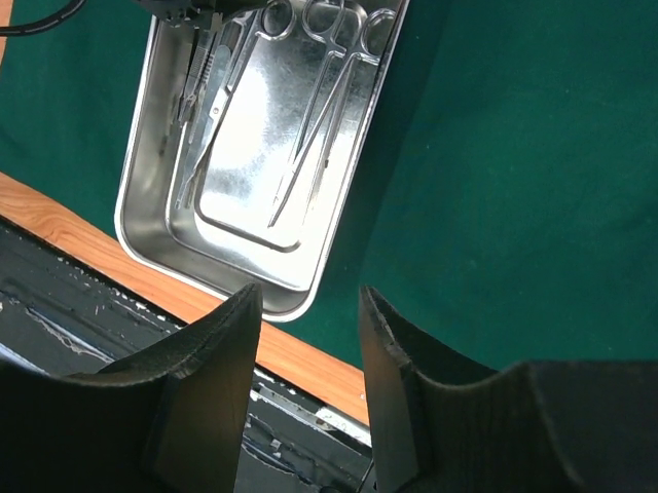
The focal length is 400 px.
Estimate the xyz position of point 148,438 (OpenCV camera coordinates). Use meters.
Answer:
(-0.026, 0.028, 0.058)

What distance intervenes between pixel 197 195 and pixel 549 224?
9.68 inches

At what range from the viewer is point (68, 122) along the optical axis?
34.0cm

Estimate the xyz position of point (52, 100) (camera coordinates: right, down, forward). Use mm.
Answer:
(-237, -125, 342)

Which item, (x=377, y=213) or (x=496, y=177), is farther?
(x=377, y=213)

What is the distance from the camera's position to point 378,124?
260mm

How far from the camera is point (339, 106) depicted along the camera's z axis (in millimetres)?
267

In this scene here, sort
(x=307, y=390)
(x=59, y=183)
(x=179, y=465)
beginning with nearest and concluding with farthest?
1. (x=179, y=465)
2. (x=307, y=390)
3. (x=59, y=183)

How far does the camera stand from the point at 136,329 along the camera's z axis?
0.35 meters

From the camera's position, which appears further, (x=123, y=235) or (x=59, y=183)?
(x=59, y=183)

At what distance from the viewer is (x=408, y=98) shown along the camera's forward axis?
0.25 metres

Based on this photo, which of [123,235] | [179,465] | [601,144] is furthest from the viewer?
[123,235]

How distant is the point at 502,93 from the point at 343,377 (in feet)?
0.71

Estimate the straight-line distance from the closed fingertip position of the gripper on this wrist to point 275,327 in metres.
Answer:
0.17

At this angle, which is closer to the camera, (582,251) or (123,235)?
(582,251)

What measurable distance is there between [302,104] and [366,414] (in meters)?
0.23

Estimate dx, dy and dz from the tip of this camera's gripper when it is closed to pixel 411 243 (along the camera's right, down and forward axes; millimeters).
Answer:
(63, -20, 115)

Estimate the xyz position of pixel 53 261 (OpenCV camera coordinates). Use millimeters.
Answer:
(-256, 17, 373)

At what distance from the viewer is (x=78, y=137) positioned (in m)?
0.34

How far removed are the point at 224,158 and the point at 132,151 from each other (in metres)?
0.06

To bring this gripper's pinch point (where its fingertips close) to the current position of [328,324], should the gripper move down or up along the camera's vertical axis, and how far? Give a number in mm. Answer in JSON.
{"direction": "down", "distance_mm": 39}

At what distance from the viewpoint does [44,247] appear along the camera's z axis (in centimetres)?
37.4

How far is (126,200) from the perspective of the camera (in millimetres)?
283

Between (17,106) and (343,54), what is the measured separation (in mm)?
304

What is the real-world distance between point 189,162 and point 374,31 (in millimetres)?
165

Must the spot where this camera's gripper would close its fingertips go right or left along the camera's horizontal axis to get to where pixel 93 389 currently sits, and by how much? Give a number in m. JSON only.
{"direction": "left", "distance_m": 0.019}

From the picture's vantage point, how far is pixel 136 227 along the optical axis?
0.29 meters
